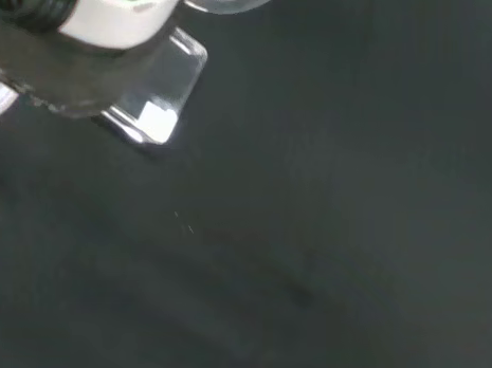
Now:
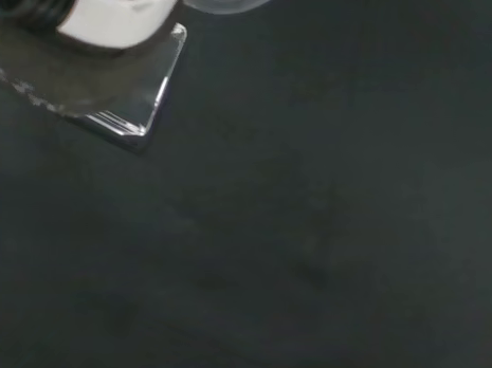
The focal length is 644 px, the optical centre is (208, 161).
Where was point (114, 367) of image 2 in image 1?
[116, 357]
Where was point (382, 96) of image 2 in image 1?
[373, 139]
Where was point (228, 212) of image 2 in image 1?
[229, 226]
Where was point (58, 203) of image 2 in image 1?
[78, 197]
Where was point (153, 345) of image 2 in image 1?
[152, 341]
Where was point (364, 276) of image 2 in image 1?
[344, 302]
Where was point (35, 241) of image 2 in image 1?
[54, 229]
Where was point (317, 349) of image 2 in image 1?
[298, 364]
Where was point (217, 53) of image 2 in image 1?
[231, 78]
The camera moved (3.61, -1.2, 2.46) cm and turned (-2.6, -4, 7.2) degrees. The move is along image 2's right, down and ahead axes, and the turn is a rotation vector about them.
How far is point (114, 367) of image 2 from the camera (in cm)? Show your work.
In image 1: (116, 357)
Lens distortion: small
Corrected for the turn = (116, 357) rotated by (2.6, 4, -7.2) degrees = (185, 331)
Shift in x = 185 - 114 = 71 px
Pixels from centre = 185 - 208 = -23 px
Depth = (focal length · move right - pixels from centre · move ahead) / shift = (644 · 3.61 - (-23) · 2.46) / 71 = (2324.84 - (-56.58)) / 71 = 2381.42 / 71 = 33.5 cm
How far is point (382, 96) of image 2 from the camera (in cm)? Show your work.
In image 1: (373, 139)
Lens distortion: small
Corrected for the turn = (373, 139) rotated by (2.6, 4, -7.2) degrees = (416, 85)
Shift in x = 416 - 382 = 34 px
Pixels from centre = 416 - 208 = 208 px
Depth = (focal length · move right - pixels from centre · move ahead) / shift = (644 · 3.61 - 208 · 2.46) / 34 = (2324.84 - 511.68) / 34 = 1813.16 / 34 = 53.3 cm
